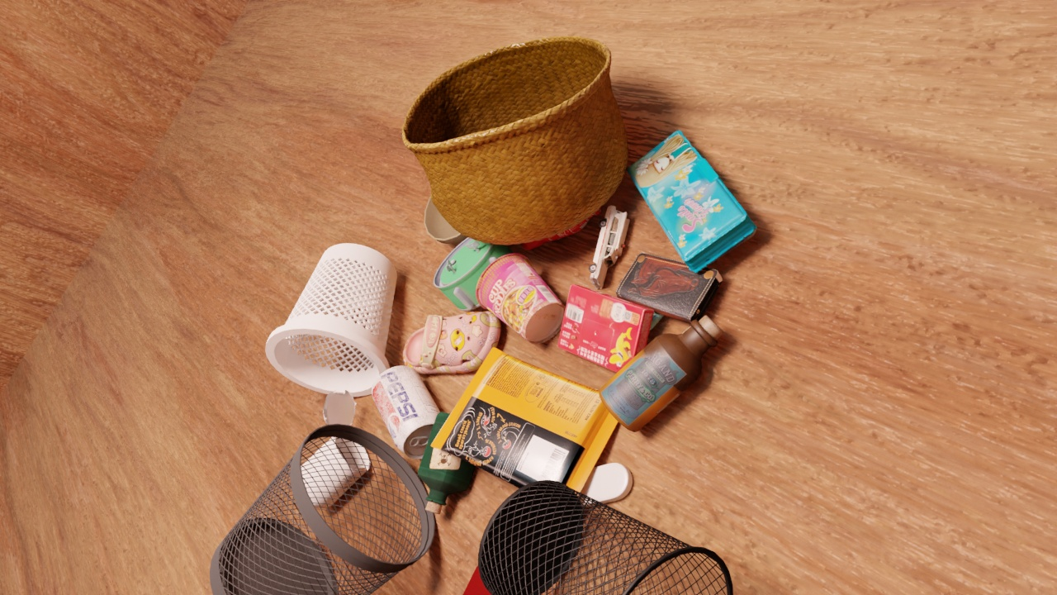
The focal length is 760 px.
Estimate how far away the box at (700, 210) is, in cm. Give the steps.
Edges: (651, 149), (724, 253)
Actual size ≈ 16.4 cm
Apparent size = √((724 − 651)² + (253 − 149)²) = 127 px
Distance from the camera = focal length × actual size ÷ apparent size = 760 × 16.4 ÷ 127 = 98.1 cm
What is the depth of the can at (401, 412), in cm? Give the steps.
Edges: (381, 373), (422, 455)
Actual size ≈ 13.6 cm
Apparent size = √((422 − 381)² + (455 − 373)²) = 92 px
Distance from the camera = focal length × actual size ÷ apparent size = 760 × 13.6 ÷ 92 = 112.3 cm
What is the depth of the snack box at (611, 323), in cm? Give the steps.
Edges: (563, 318), (646, 344)
Actual size ≈ 11.3 cm
Apparent size = √((646 − 563)² + (344 − 318)²) = 87 px
Distance from the camera = focal length × actual size ÷ apparent size = 760 × 11.3 ÷ 87 = 98.7 cm
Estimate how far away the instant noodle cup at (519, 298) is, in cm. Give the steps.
Edges: (489, 264), (551, 339)
Actual size ≈ 13.6 cm
Apparent size = √((551 − 489)² + (339 − 264)²) = 97 px
Distance from the camera = focal length × actual size ÷ apparent size = 760 × 13.6 ÷ 97 = 106.6 cm
